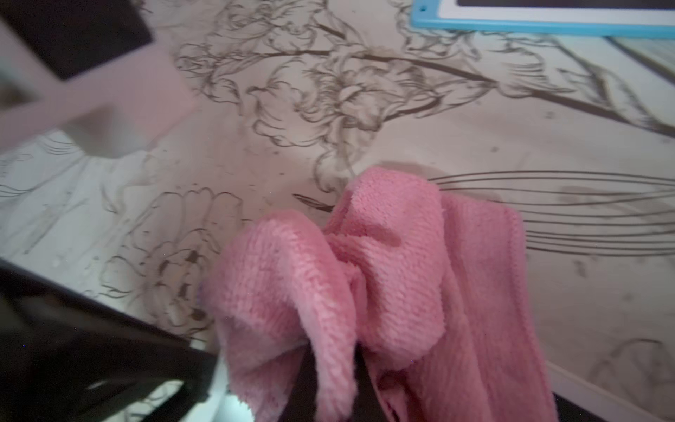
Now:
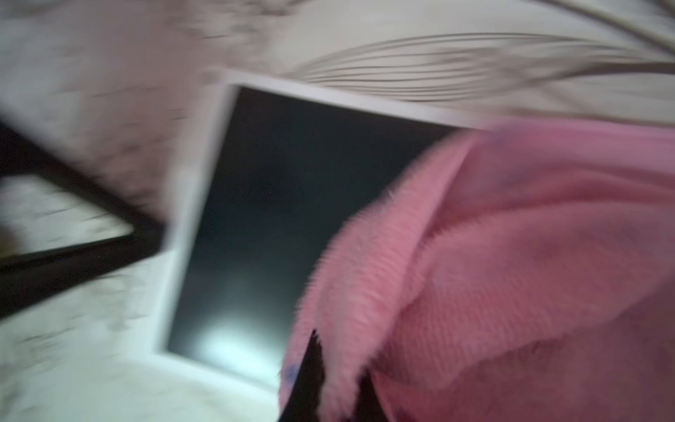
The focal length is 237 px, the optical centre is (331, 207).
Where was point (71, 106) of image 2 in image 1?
[152, 192]
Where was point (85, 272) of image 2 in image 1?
moved
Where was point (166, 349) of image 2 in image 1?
out of view
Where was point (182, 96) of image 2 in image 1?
[267, 199]
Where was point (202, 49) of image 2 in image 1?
[293, 151]
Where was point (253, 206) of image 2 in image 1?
hidden
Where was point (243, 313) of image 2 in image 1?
out of view
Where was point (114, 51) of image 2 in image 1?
[203, 142]
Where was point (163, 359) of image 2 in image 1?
out of view
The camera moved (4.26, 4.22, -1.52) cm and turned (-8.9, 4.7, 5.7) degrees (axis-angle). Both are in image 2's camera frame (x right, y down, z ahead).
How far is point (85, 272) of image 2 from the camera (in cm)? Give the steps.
Match in image 1: it moved, so can't triangulate
Depth by eye: about 9.4 cm
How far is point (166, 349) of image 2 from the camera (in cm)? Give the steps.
Match in image 1: out of view, so can't triangulate
Depth by eye: about 12.6 cm
